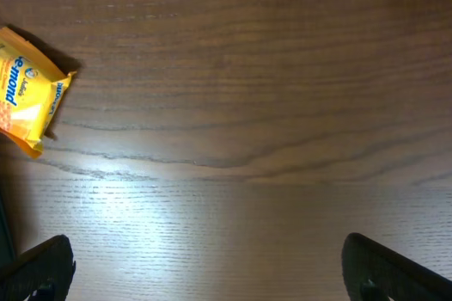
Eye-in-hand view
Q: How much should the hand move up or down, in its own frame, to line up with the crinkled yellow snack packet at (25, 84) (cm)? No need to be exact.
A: Shift 3 centimeters up.
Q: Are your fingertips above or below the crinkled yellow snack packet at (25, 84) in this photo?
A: The fingertips appear below the crinkled yellow snack packet at (25, 84) in the photo.
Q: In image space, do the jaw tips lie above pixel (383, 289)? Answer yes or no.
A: Yes.
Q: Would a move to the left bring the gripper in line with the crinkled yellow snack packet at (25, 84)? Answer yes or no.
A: yes
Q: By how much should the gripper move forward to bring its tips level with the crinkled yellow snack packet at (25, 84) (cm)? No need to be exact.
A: Roughly 13 centimeters ahead of the tips.
